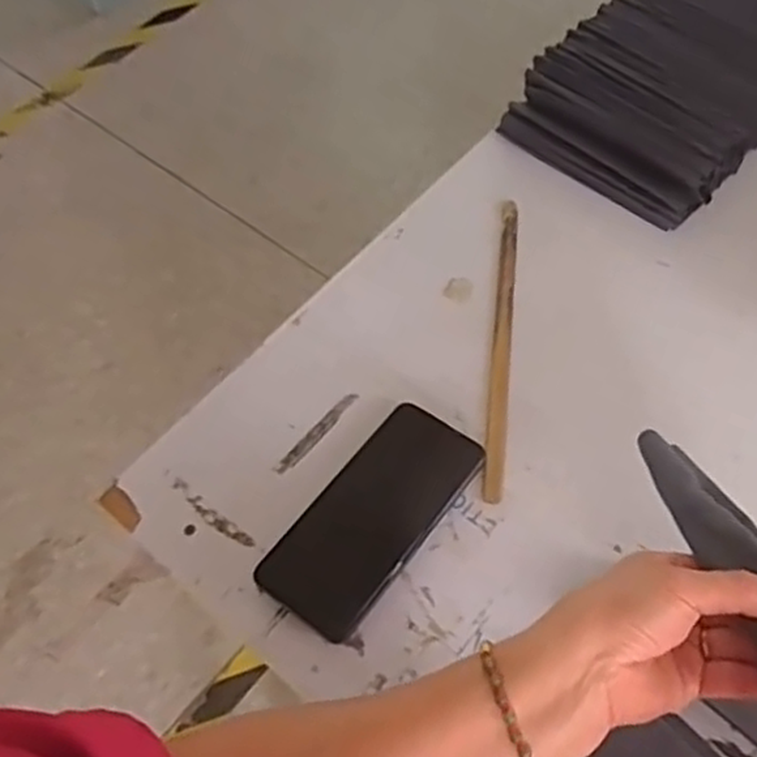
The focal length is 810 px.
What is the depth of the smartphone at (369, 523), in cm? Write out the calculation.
Edge pixels: (443, 421), (294, 614)
Actual size parallel to the image plane ~ 16.8 cm
Apparent size = sqrt((443 - 294)**2 + (614 - 421)**2) = 244 px
Depth = focal length * actual size / apparent size = 810 * 16.8 / 244 = 55.8 cm
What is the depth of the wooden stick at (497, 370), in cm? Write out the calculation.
Edge pixels: (508, 201), (491, 504)
Actual size parallel to the image plane ~ 23.6 cm
Apparent size = sqrt((508 - 491)**2 + (504 - 201)**2) = 303 px
Depth = focal length * actual size / apparent size = 810 * 23.6 / 303 = 63.1 cm
